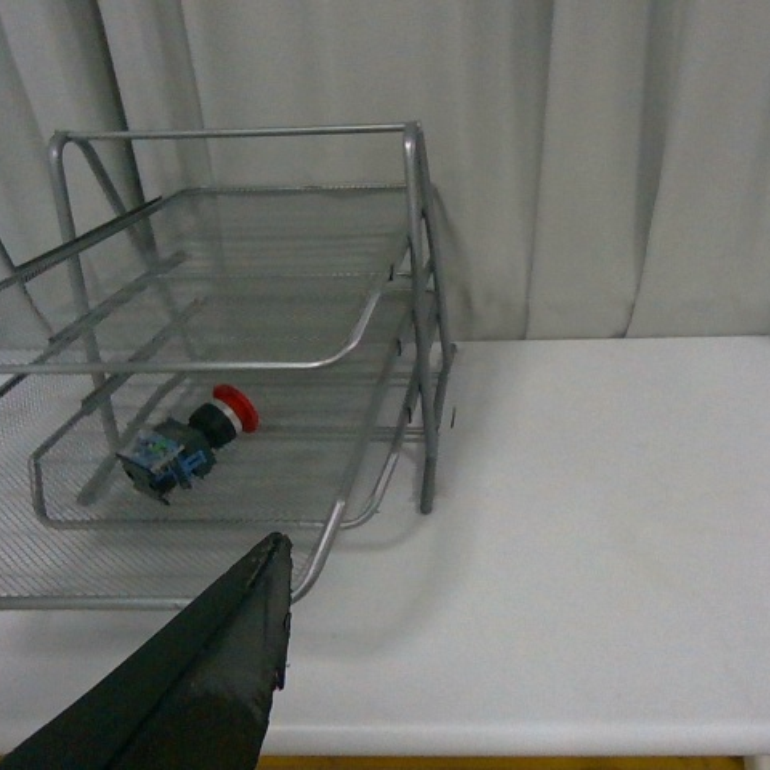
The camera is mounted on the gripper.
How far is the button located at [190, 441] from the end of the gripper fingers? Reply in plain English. Measured from the fingertips, the button located at [190, 441] is 13.2 inches away.
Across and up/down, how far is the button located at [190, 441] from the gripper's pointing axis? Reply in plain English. To line the gripper up with the button located at [190, 441] in its own frame, it should move 7.1 inches to the left and 5.8 inches down.
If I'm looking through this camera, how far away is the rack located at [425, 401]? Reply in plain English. The distance from the camera to the rack located at [425, 401] is 19.7 inches.
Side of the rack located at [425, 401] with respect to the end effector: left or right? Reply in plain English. To line up with the rack located at [425, 401], the gripper must shift left.
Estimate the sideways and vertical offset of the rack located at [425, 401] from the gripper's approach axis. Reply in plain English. Aligning the claw with the rack located at [425, 401] in the gripper's frame takes 1.8 inches to the left and 7.3 inches down.
